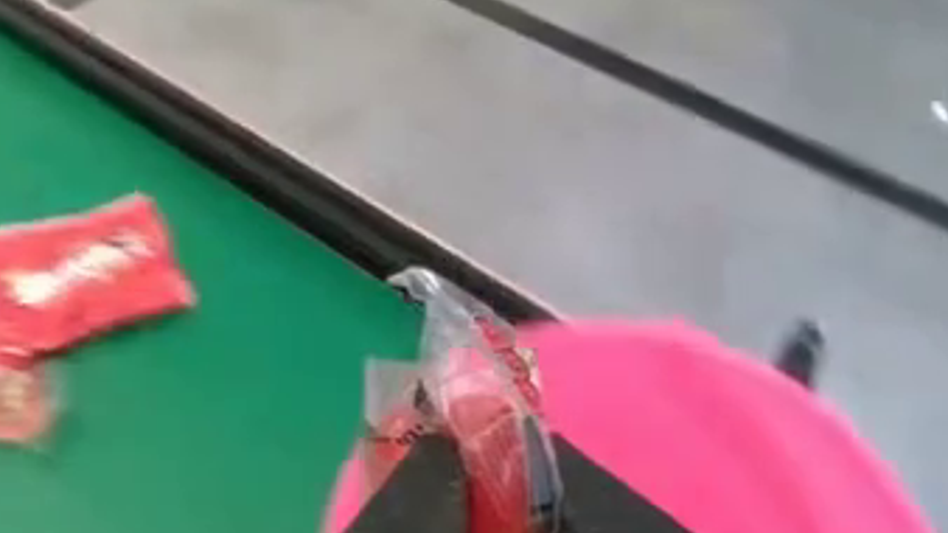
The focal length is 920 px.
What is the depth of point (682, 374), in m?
0.253
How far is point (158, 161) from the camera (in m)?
0.452
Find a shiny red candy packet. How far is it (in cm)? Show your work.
Position in the image: (82, 267)
Endpoints: (1, 298), (168, 242)
Size in the image = √((168 − 1)² + (298 − 242)²) = 176 px
True size ≈ 7.5 cm
Distance = focal length × true size / size in the image = 920 × 7.5 / 176 = 39.2 cm
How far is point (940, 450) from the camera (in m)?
1.315
